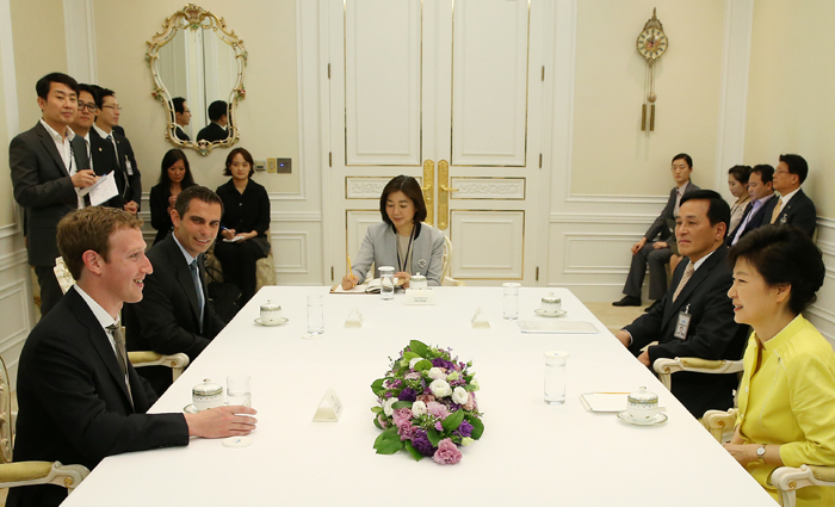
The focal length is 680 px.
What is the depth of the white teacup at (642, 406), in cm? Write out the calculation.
Opposite edges: (642, 386), (642, 422)
Real size ≈ 9.2 cm
Size in the image = 422 - 386 = 36 px
Distance = focal length × real size / size in the image = 680 × 9.2 / 36 = 173.8 cm
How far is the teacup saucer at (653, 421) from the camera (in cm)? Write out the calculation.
Opposite edges: (617, 416), (667, 418)
Real size ≈ 13.0 cm
Size in the image = √((667 - 617)² + (418 - 416)²) = 50 px
Distance = focal length × real size / size in the image = 680 × 13.0 / 50 = 176.8 cm
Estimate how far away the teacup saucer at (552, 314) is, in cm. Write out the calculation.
Opposite edges: (534, 312), (566, 313)
Real size ≈ 13.8 cm
Size in the image = √((566 - 534)² + (313 - 312)²) = 32 px
Distance = focal length × real size / size in the image = 680 × 13.8 / 32 = 293.2 cm
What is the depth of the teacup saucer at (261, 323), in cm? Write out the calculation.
Opposite edges: (254, 321), (288, 321)
Real size ≈ 14.0 cm
Size in the image = 288 - 254 = 34 px
Distance = focal length × real size / size in the image = 680 × 14.0 / 34 = 280.0 cm
